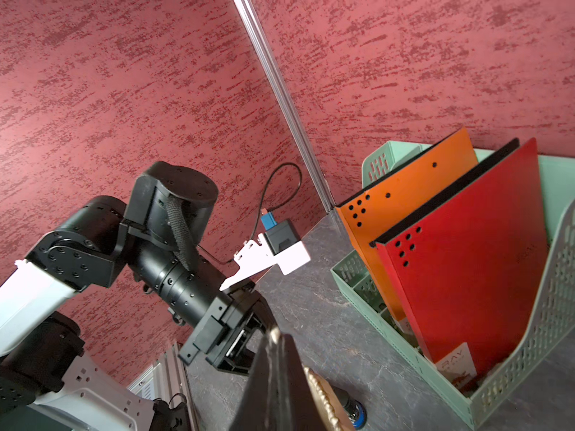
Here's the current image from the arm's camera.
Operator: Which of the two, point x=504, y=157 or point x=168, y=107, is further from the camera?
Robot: Point x=168, y=107 is more distant.
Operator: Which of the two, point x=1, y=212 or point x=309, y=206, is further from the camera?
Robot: Point x=309, y=206 is more distant.
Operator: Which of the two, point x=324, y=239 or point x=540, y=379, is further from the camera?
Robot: Point x=324, y=239 is more distant.
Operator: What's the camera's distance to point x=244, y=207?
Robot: It's about 82.1 cm away.
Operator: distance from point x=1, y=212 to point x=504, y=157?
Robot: ~93.3 cm
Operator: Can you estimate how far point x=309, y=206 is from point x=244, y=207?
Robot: About 27.7 cm.
